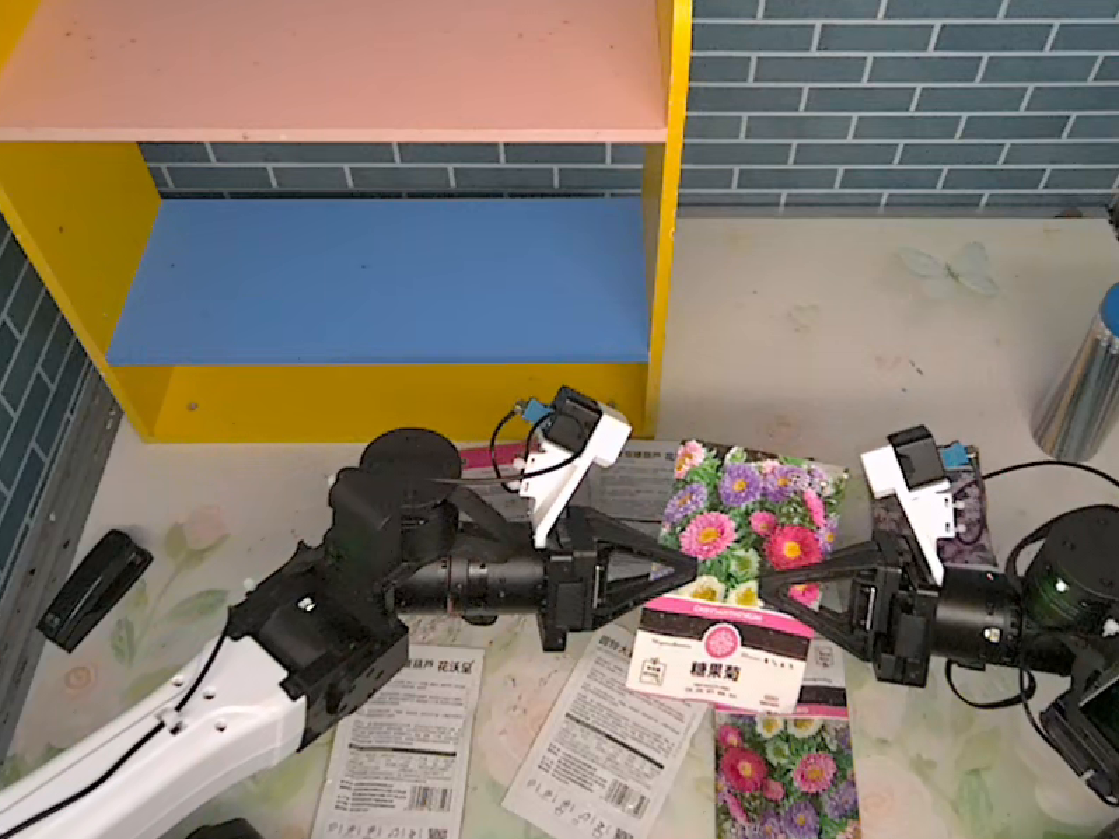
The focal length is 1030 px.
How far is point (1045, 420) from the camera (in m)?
1.020
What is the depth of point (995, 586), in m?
0.639
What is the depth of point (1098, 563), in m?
0.571
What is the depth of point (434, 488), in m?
0.564
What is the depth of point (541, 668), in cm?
88.8
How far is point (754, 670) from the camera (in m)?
0.674
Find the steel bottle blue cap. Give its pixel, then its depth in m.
(1115, 356), 0.901 m
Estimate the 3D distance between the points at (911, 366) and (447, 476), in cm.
67.2
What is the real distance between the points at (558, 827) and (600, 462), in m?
0.363
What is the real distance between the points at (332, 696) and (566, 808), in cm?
33.5
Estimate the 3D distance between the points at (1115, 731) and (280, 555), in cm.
69.7
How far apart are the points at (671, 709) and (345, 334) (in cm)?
43.0
